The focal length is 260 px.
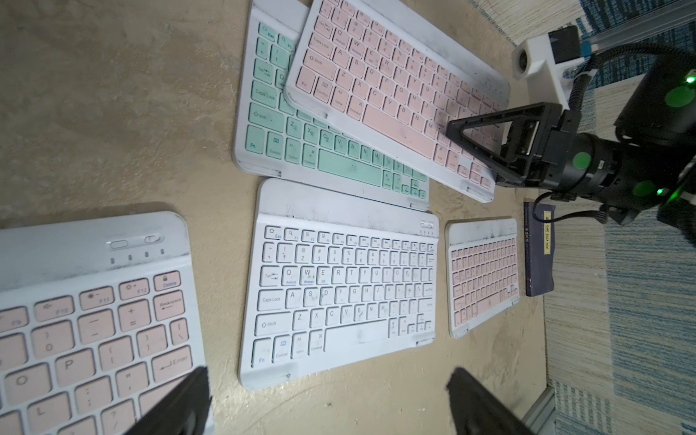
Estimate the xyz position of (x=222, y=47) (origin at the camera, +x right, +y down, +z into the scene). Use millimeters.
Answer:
(-88, -111, 174)

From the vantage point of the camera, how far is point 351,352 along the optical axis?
25.5cm

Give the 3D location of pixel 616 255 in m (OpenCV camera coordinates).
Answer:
(0.543, 0.072, 0.565)

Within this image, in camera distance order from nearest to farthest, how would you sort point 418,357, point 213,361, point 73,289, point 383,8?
point 73,289 < point 213,361 < point 383,8 < point 418,357

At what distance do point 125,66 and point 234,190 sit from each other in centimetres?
8.9

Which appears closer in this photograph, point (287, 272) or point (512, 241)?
point (287, 272)

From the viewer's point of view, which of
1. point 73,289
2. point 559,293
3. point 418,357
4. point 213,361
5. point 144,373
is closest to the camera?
point 73,289

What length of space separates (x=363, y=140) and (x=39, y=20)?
0.685 ft

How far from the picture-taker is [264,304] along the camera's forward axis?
199 mm

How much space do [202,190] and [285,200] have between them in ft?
0.196

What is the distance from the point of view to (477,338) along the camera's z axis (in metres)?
0.416

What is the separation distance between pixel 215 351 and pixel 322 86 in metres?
0.206

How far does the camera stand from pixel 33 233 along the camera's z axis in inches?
4.67

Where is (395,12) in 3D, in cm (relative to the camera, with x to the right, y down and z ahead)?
(4.8, -20.2, 27.2)

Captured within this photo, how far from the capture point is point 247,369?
7.56 inches

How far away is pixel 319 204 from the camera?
226 millimetres

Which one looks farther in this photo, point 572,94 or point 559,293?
point 559,293

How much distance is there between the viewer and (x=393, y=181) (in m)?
0.283

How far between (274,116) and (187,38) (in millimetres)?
69

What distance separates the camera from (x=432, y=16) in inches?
12.56

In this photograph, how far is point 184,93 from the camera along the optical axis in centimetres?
16.1

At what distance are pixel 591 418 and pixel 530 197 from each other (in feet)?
1.522

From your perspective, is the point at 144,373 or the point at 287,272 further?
the point at 287,272
